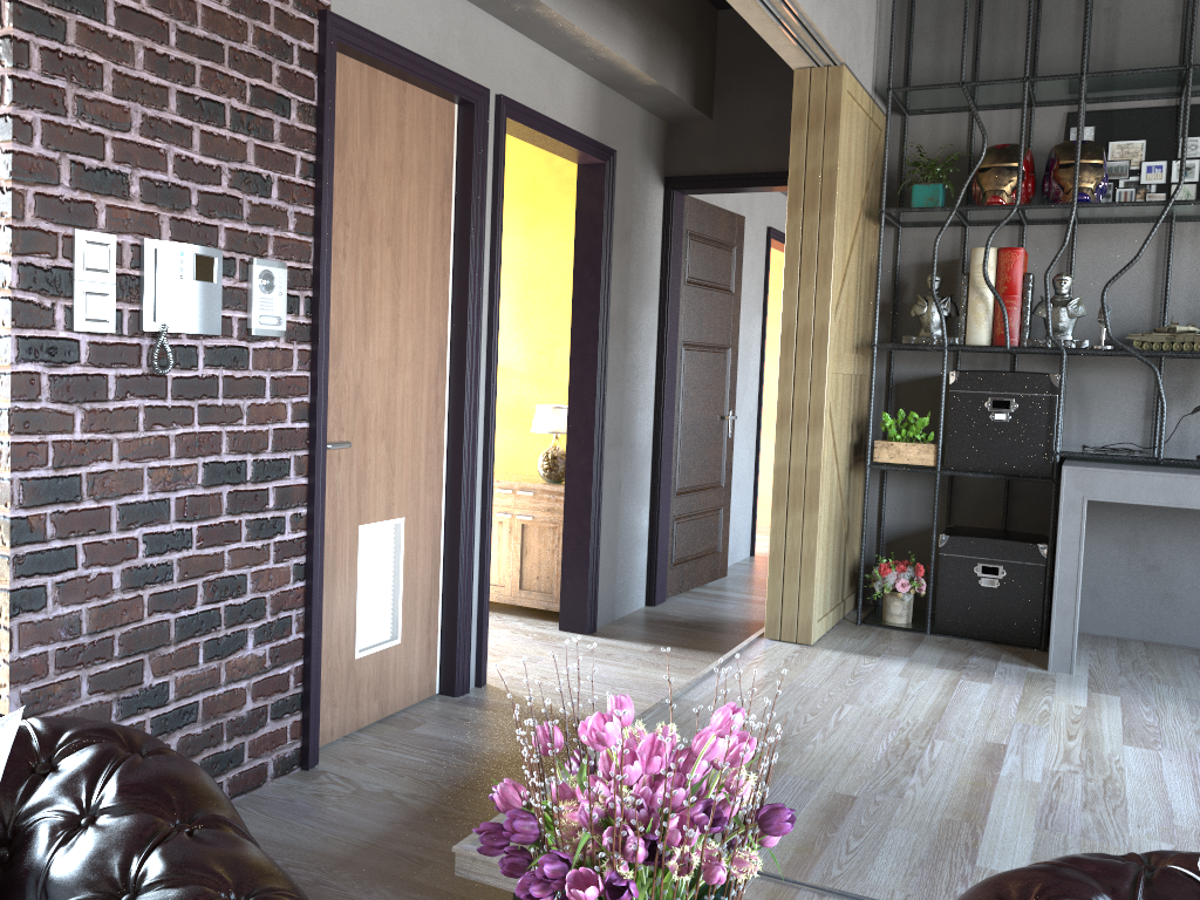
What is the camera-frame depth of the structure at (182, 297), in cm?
295.6
